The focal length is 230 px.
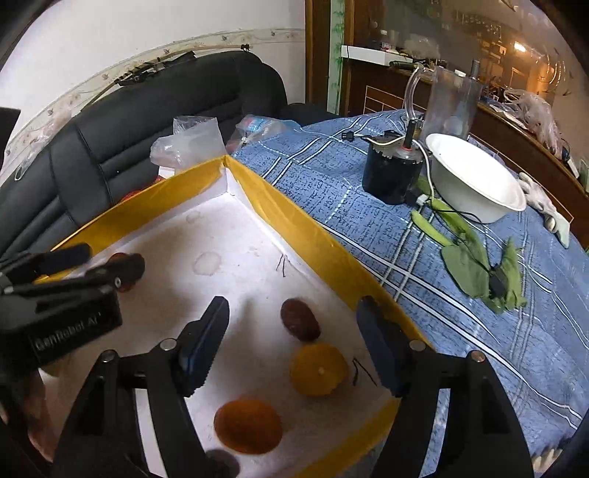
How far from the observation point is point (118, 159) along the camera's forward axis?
0.596 metres

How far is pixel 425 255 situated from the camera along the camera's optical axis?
168 millimetres

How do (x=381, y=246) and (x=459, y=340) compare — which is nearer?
(x=459, y=340)

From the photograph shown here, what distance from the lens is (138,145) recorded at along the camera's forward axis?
62.7 centimetres

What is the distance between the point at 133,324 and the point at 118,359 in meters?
0.091

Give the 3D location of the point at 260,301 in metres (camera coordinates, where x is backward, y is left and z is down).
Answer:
(-0.150, 0.022, 0.040)

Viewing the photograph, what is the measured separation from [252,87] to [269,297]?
990 mm

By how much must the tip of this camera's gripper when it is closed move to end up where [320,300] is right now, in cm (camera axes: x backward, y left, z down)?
(-2.1, -1.8, 0.3)

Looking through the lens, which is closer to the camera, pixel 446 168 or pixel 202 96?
pixel 446 168

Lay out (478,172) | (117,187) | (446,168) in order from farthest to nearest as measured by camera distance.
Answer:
(117,187) → (478,172) → (446,168)

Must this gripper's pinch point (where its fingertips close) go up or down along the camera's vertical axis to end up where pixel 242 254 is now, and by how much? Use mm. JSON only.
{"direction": "up", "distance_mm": 27}

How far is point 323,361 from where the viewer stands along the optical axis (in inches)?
4.06

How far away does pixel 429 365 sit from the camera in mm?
59

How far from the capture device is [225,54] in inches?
27.28

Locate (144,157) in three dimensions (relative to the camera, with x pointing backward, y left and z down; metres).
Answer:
(-0.655, 0.535, -0.310)

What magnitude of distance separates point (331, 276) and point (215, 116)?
891mm

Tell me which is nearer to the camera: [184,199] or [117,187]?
[184,199]

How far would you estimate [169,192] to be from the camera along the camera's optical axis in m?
0.180

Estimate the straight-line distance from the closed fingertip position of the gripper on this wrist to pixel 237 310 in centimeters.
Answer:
4.3

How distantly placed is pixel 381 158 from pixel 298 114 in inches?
34.99

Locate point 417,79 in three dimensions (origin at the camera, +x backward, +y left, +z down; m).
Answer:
(-0.248, -0.200, -0.260)

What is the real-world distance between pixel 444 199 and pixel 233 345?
24.8 cm

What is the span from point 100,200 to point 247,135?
588mm

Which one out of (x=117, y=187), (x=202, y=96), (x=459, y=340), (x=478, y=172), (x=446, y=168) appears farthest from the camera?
(x=202, y=96)

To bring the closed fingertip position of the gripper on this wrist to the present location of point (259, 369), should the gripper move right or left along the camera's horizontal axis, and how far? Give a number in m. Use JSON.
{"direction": "left", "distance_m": 0.021}

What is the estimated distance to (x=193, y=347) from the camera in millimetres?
69

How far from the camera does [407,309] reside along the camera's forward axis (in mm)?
143
